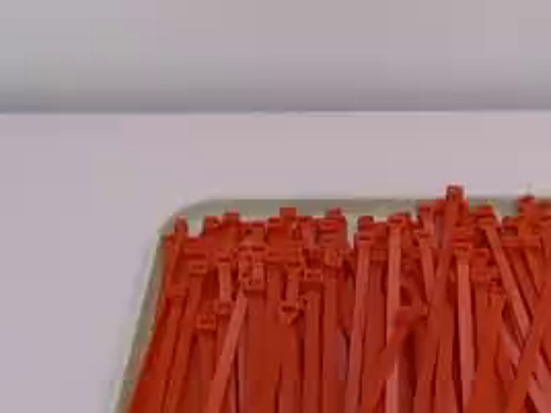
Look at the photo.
Point <486, 286> is at a depth of 36.4 centimetres.
The camera depth at point <381, 153> is 51.4 centimetres.
Between point <118, 399> and point <214, 239>, the lens is nearest to point <118, 399>.
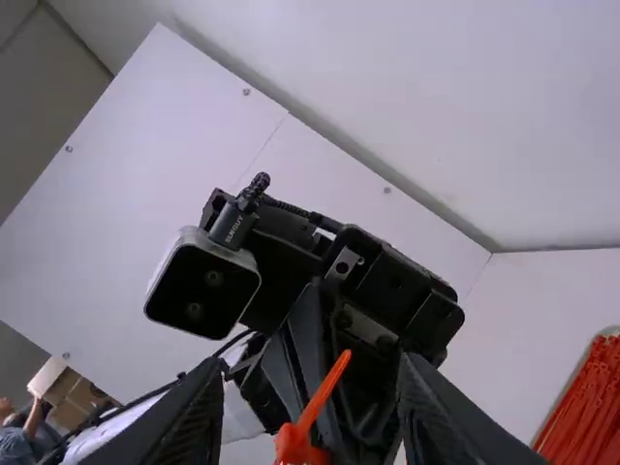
Point <376, 201> is at a depth of 92.1 centimetres.
The camera depth at point <108, 420> is 33.3 centimetres.
Between point <203, 388> and point <243, 21>, the lens is nearest to point <203, 388>.
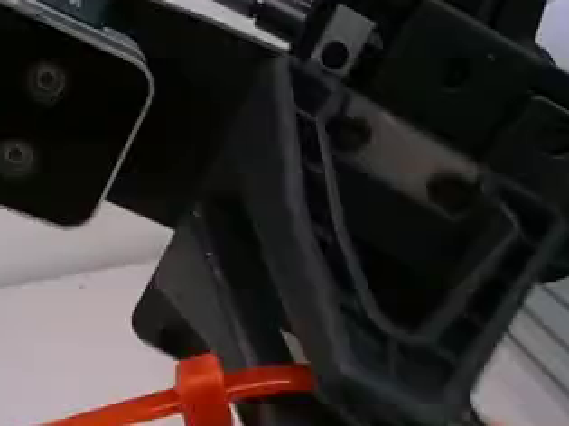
Point <158, 296> is at a depth of 15.8 centimetres.
The camera depth at point <470, 334> is 9.7 centimetres.
Between point <94, 222> and point <425, 53>, the lens is nearest to point <425, 53>.
